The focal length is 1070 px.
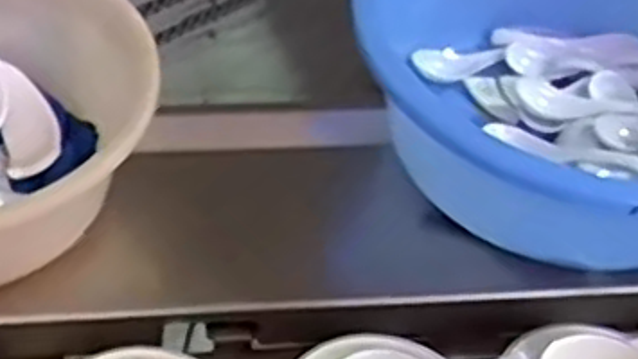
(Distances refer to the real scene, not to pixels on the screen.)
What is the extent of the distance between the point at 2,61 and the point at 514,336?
388mm

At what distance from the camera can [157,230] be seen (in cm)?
76.3

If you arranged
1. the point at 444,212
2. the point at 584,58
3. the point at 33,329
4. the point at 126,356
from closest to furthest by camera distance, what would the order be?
the point at 126,356 < the point at 33,329 < the point at 444,212 < the point at 584,58

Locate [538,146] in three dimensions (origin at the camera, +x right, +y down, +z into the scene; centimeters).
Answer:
(15.5, -2.3, 76.1)

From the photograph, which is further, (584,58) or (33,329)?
(584,58)

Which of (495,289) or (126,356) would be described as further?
(495,289)

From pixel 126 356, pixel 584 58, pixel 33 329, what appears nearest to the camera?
pixel 126 356

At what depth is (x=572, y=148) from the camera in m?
0.751

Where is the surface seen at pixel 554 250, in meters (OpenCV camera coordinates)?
(0.151, 0.046, 0.687)

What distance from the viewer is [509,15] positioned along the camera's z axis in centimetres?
83.8

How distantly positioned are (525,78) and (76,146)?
0.330 m

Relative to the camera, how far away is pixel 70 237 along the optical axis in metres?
0.652

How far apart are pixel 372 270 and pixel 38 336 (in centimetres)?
23.5

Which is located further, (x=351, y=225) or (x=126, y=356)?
(x=351, y=225)

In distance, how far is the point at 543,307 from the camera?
0.687 m

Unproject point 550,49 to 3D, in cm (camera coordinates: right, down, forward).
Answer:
(17.9, -10.0, 83.3)

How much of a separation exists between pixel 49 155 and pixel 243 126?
0.146 metres

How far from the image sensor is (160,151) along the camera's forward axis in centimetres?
76.8

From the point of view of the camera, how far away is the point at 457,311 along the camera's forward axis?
26.78 inches

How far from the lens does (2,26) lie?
2.376ft

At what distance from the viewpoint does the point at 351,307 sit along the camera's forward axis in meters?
0.677

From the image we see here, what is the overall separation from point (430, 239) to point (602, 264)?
0.379 feet

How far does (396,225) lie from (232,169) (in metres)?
0.126
